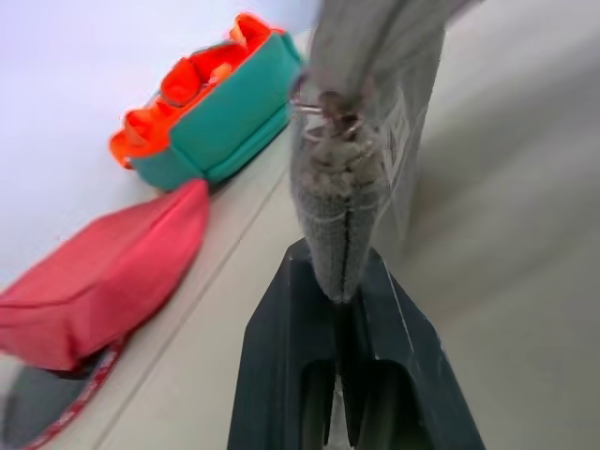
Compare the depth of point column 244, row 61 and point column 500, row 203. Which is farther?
point column 244, row 61
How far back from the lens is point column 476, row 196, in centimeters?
18.5
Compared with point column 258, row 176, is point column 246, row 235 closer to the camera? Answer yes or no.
Yes.
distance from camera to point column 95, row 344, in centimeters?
28.1
